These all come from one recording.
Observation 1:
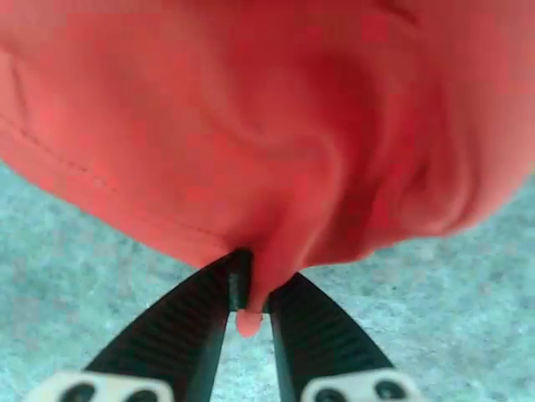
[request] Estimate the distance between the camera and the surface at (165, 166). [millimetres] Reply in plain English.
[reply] Approximately 99 mm.
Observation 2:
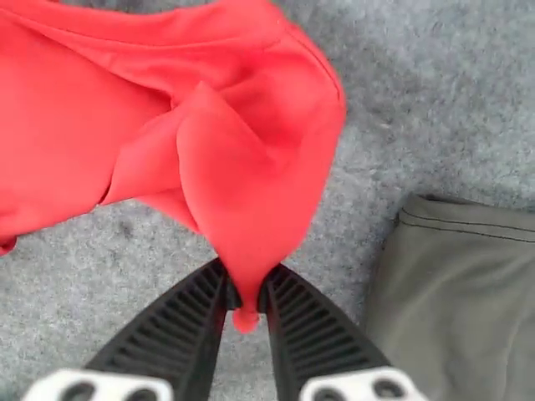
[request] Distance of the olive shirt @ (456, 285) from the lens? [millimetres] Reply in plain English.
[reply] I'd estimate 232 mm.
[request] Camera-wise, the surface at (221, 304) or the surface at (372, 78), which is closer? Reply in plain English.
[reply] That's the surface at (221, 304).
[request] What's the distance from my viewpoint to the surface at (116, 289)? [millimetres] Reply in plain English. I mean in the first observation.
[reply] Roughly 126 mm from the viewpoint.
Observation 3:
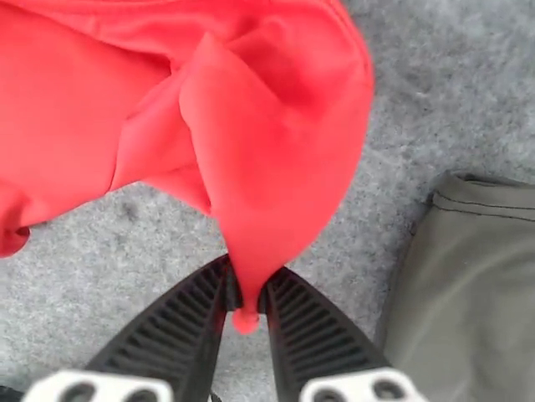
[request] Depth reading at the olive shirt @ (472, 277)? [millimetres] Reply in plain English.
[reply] I'd estimate 208 mm.
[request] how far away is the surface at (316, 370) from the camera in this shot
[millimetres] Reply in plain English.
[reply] Looks like 84 mm.
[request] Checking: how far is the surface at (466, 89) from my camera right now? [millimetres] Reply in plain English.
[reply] Close to 196 mm.
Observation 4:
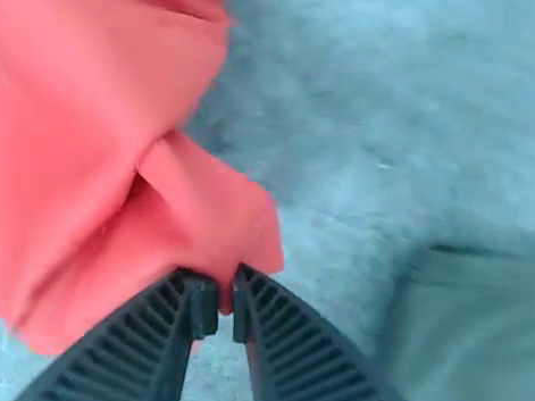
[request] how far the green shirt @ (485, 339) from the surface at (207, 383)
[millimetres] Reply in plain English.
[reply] Roughly 146 mm.
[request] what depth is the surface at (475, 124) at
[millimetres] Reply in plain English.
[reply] I'd say 269 mm.
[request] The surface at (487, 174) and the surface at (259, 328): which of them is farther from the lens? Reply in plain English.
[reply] The surface at (487, 174) is the more distant one.
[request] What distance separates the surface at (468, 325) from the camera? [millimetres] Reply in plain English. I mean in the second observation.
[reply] I'd estimate 243 mm.
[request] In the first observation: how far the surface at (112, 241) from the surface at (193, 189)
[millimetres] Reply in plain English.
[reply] Roughly 31 mm.
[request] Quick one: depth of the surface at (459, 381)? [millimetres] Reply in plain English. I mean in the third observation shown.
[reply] Around 259 mm.
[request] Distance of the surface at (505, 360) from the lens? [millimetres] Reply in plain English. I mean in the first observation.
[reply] Estimated at 131 mm.
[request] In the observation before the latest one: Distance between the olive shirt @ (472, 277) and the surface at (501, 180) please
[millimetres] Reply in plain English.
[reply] roughly 56 mm
